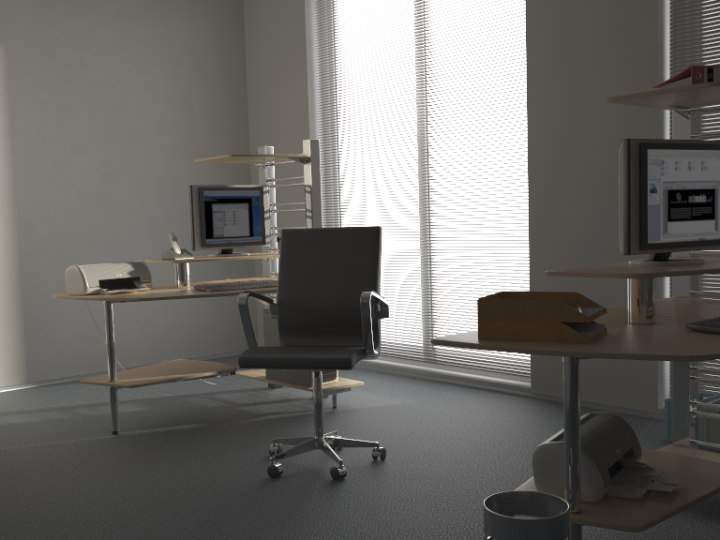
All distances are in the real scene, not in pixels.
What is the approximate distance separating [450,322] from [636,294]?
2.95 metres

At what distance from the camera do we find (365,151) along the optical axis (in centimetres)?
594

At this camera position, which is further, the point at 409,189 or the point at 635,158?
the point at 409,189

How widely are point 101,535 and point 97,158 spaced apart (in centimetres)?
372

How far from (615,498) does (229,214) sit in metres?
3.11

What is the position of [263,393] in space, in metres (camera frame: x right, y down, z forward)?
(-0.61, 0.78, 5.25)

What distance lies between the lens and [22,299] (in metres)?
5.67

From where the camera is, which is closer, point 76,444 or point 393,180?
point 76,444

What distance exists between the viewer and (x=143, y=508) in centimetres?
316

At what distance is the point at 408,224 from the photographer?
19.2ft

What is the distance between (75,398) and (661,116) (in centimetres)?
383

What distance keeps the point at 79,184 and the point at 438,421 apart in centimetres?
320

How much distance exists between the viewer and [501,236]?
16.7 feet

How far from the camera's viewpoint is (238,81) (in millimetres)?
6813

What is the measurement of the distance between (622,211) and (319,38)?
4100 millimetres

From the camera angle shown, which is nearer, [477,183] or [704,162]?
[704,162]

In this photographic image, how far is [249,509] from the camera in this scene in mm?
3114

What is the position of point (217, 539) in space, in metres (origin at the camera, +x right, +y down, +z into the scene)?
(-0.49, 0.93, 2.82)

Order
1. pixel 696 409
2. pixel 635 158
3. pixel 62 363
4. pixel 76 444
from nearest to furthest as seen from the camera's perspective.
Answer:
pixel 635 158
pixel 696 409
pixel 76 444
pixel 62 363

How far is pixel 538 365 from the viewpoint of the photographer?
486 cm

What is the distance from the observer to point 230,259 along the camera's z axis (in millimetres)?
4692

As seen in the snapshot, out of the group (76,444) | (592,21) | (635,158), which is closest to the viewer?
(635,158)

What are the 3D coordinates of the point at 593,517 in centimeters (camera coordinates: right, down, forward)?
(61, 65, 218)
